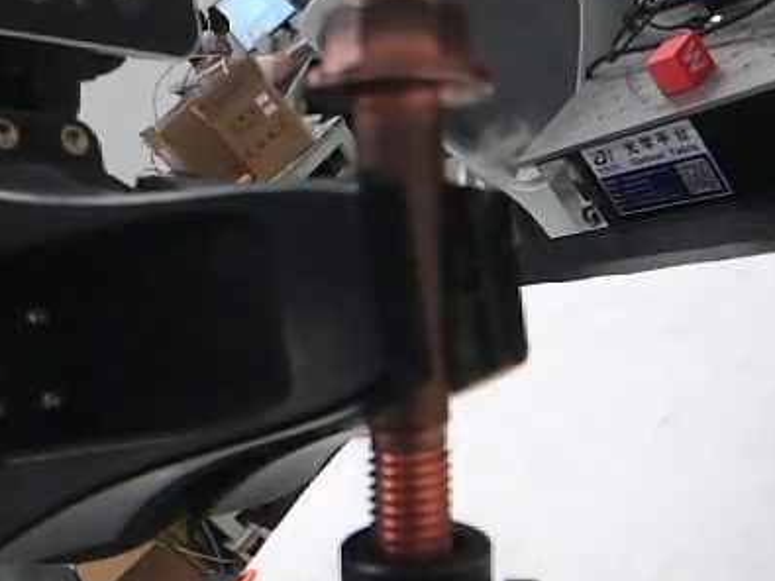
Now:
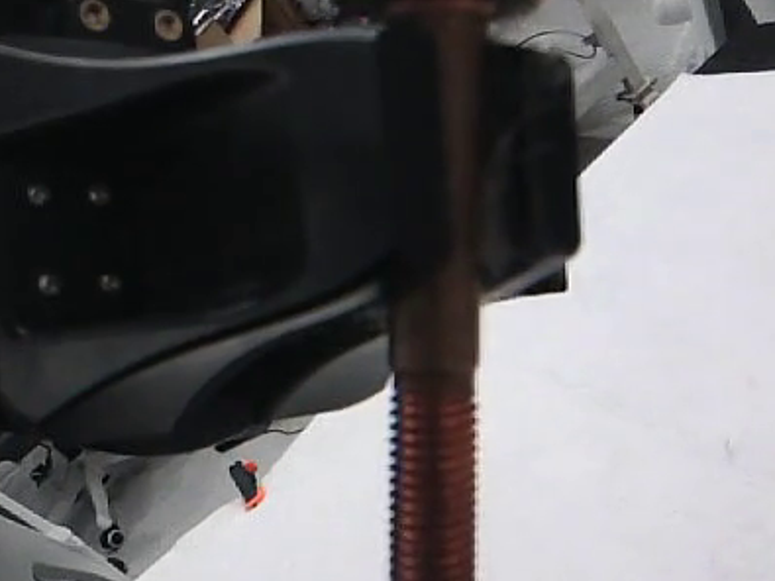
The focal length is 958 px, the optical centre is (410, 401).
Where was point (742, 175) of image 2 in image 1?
[529, 377]
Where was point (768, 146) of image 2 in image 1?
[547, 349]
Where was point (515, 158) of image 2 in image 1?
moved
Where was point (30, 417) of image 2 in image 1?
moved
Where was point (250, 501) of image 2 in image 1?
out of view
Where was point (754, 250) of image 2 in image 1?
[543, 444]
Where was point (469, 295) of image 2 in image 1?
moved
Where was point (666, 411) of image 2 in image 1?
out of view
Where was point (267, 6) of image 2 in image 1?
hidden
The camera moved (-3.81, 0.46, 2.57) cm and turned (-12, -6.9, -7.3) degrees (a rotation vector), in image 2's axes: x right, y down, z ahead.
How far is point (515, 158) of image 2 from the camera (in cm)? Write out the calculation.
In image 1: it moved, so can't triangulate
Depth by eye: about 10.2 cm
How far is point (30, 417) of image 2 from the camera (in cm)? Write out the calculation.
In image 1: it moved, so can't triangulate
Depth by eye: about 13.5 cm
